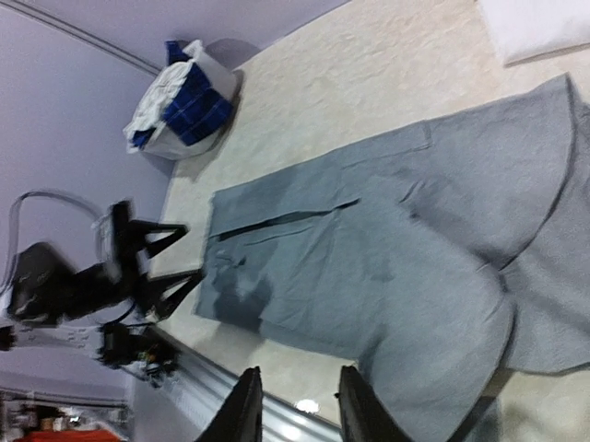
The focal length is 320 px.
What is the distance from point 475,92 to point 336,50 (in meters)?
0.286

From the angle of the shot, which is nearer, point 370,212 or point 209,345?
point 370,212

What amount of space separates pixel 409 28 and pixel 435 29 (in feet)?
0.155

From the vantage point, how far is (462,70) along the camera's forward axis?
0.317 m

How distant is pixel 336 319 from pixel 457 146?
0.228m

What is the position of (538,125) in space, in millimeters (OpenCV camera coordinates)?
(211, -82, 210)

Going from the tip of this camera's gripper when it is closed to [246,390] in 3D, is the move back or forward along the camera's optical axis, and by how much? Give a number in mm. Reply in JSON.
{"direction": "back", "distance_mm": 17}

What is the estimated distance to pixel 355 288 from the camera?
33.8 centimetres

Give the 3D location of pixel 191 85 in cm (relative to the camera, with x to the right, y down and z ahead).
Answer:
(-22.2, -28.4, 59.7)

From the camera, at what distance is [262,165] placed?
54.9cm

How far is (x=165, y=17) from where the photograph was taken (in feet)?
2.109

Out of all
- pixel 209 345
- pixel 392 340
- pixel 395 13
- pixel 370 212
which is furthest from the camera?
pixel 209 345

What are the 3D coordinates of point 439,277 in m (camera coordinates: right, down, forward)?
(0.118, 0.048, 0.240)

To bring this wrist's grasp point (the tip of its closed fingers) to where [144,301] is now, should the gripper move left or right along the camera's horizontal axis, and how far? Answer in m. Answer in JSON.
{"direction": "left", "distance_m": 0.184}

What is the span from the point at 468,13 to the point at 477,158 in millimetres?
242

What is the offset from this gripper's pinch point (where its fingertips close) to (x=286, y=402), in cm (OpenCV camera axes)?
(-1.5, 18.6, 27.0)

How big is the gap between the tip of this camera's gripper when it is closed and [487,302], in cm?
16.7

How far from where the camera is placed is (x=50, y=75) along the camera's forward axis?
625 mm

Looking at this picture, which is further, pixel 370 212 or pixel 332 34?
pixel 332 34

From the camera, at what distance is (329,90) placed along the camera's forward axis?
1.569 feet

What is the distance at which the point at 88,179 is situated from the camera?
0.722 m

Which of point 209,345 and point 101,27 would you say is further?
point 101,27

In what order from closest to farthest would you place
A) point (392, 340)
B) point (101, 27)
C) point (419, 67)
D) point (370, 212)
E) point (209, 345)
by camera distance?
point (392, 340) → point (370, 212) → point (419, 67) → point (209, 345) → point (101, 27)

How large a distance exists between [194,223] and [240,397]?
64.6cm

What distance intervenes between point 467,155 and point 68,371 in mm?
999

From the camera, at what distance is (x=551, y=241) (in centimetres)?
19.8

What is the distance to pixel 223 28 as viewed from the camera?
0.677 metres
